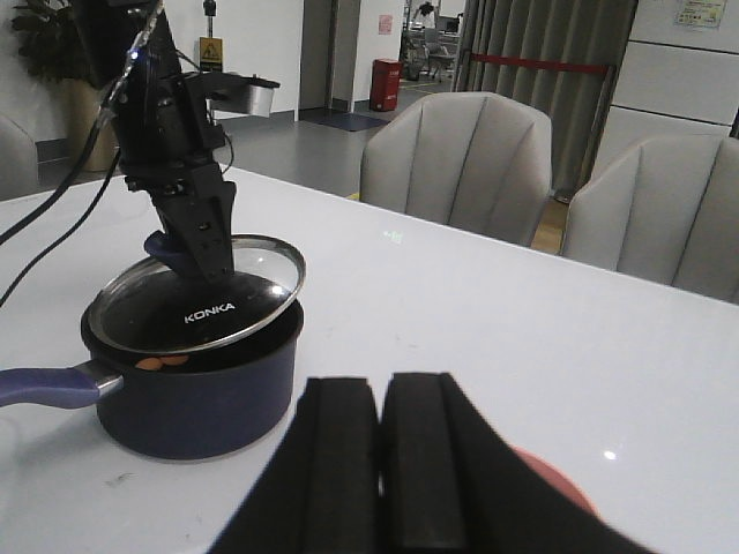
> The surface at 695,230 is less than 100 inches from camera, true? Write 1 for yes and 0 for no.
1
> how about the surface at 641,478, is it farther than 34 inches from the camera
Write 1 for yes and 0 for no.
0
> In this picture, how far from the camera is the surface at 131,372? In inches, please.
It's roughly 15.5 inches from the lens.
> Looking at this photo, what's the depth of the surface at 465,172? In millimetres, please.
Around 1456 millimetres.
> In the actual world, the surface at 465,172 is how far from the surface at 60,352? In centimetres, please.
About 111.0 centimetres.
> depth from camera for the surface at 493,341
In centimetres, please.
Depth: 64.9 centimetres.
